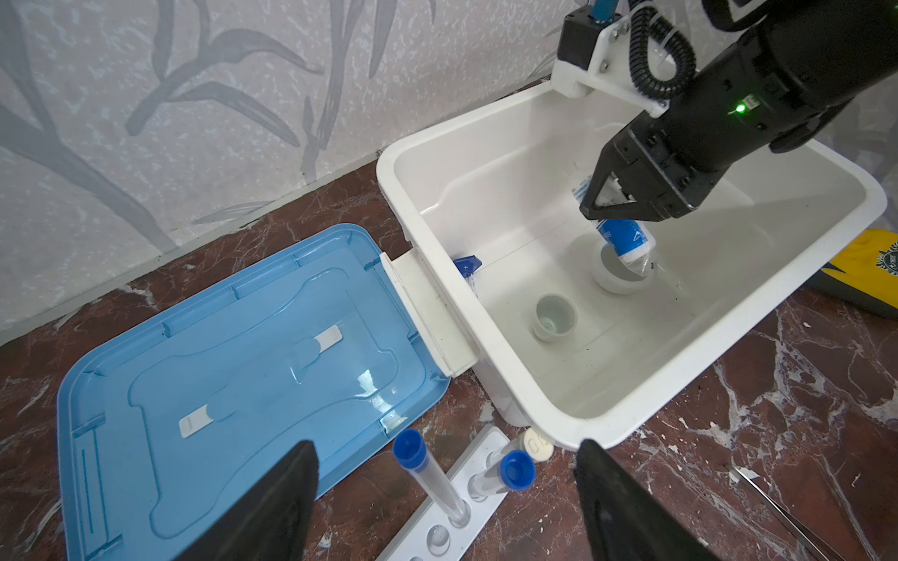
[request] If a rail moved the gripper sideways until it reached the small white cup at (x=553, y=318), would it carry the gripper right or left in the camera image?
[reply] right
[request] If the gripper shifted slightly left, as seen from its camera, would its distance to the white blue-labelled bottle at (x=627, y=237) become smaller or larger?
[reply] larger
